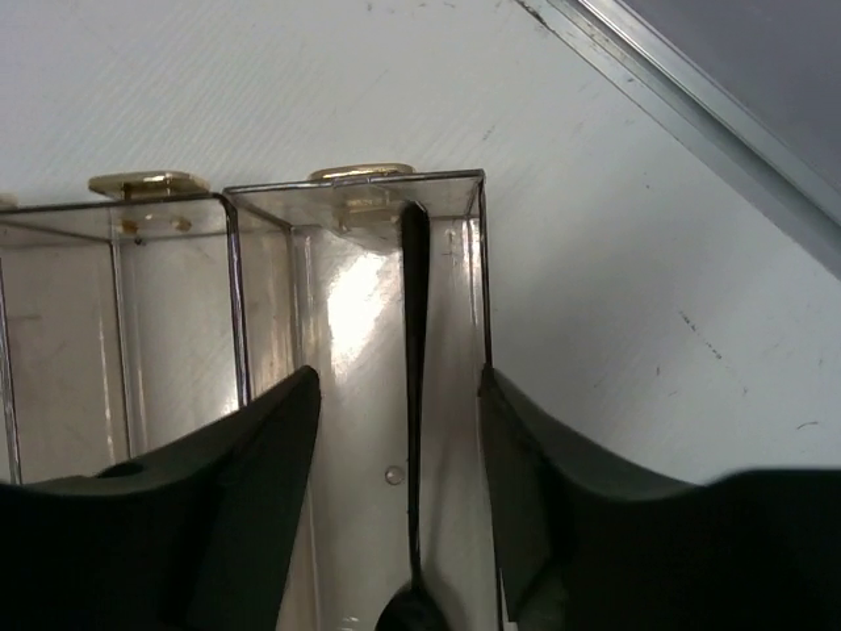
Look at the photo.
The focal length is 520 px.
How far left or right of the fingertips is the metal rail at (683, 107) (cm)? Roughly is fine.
12 cm to the right.

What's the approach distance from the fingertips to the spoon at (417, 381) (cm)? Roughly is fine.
4 cm.

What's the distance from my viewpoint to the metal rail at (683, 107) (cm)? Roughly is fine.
21 cm.

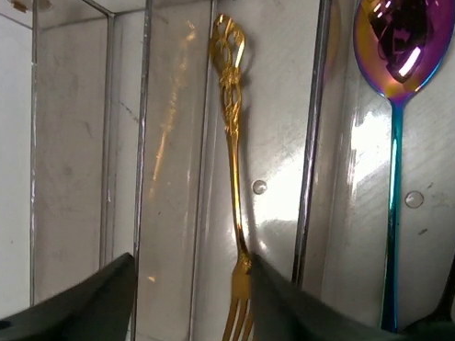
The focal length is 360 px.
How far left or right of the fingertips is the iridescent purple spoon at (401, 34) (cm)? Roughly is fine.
9 cm to the right.

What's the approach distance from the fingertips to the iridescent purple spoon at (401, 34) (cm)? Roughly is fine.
8 cm.

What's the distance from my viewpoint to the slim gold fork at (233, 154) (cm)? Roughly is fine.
21 cm.

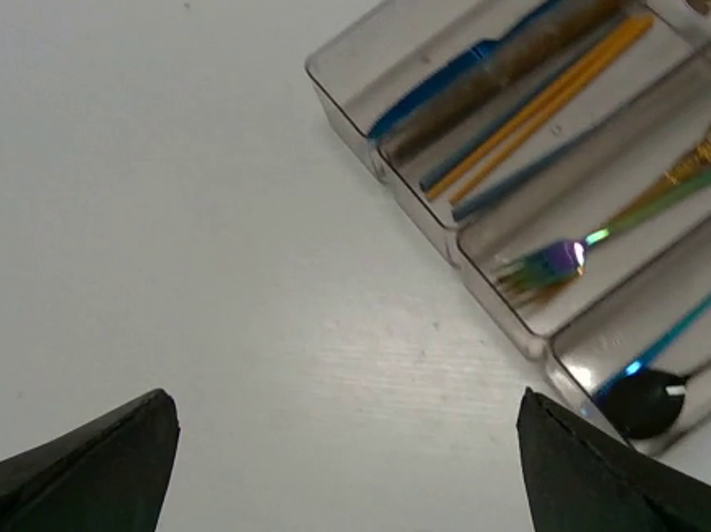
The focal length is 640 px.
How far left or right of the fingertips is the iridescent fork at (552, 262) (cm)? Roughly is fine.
12 cm to the right.

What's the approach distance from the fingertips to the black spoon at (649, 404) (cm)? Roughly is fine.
12 cm.

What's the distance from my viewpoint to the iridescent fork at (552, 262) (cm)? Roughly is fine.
40 cm.

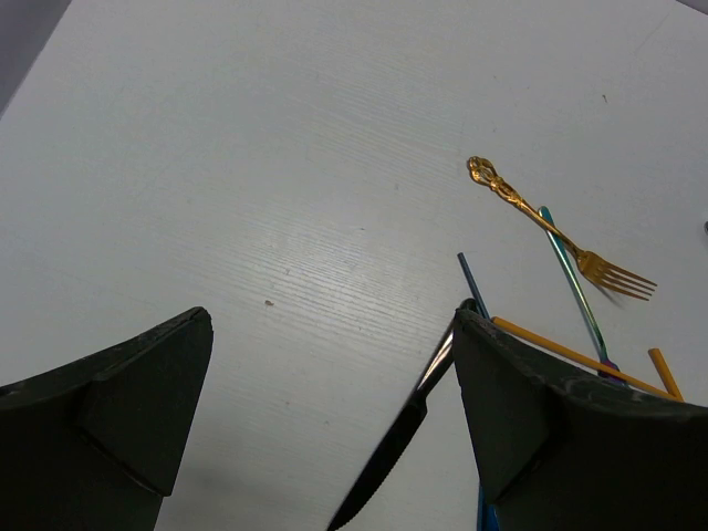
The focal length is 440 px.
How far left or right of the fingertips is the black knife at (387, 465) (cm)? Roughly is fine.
4 cm to the right.

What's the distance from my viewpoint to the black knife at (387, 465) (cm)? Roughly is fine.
34 cm.

